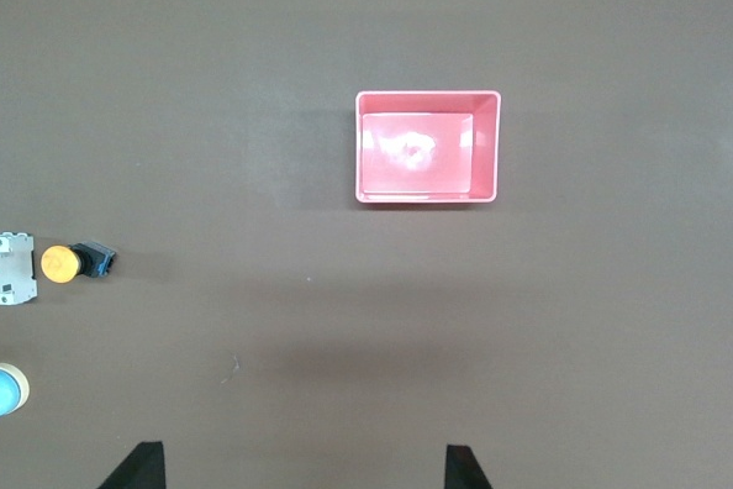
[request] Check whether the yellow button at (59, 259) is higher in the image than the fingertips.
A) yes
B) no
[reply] A) yes
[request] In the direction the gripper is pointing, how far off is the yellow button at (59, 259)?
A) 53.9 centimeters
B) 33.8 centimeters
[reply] B) 33.8 centimeters
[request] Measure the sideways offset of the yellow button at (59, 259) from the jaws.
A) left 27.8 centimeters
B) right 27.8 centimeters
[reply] A) left 27.8 centimeters
